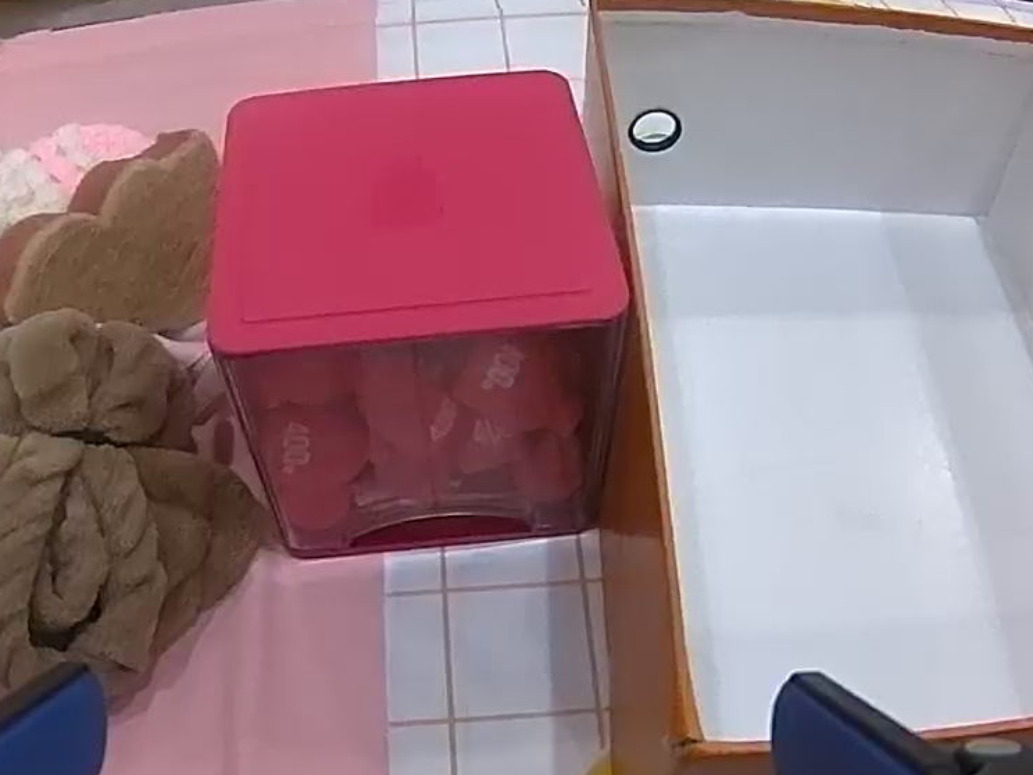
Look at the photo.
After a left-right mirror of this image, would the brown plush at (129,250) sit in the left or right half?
right
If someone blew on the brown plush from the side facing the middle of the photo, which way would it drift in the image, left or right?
left
